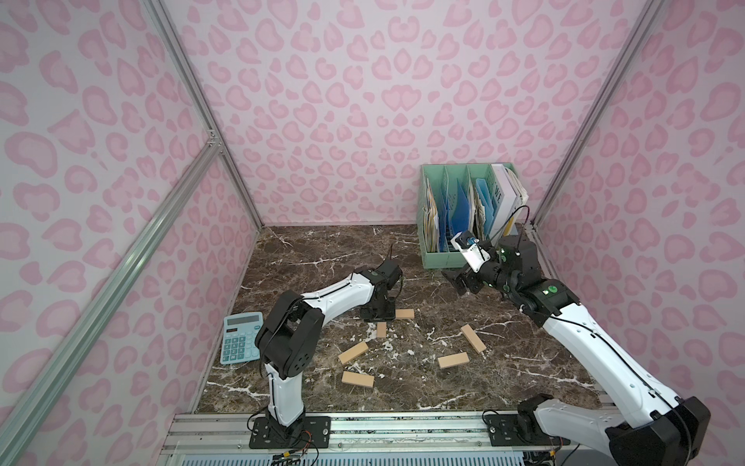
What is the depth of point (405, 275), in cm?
106.9
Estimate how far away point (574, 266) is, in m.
1.057
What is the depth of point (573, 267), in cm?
105.6
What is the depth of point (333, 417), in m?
0.783
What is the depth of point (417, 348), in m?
0.895
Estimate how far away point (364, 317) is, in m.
0.826
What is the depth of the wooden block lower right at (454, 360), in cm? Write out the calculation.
Edges: (438, 363), (469, 357)
Physical size ≈ 9.5 cm
Apparent size = √((469 - 438)² + (363 - 357)²) = 32 px
Focal length ≈ 290 px
Distance from the camera = focal length · physical size / apparent size = 290 · 9.5 / 32 = 86.1 cm
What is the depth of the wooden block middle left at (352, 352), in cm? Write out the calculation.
Edges: (339, 360), (366, 344)
Physical size ≈ 9.2 cm
Apparent size = √((366 - 339)² + (360 - 344)²) = 31 px
Distance from the camera = focal length · physical size / apparent size = 290 · 9.2 / 31 = 86.1 cm
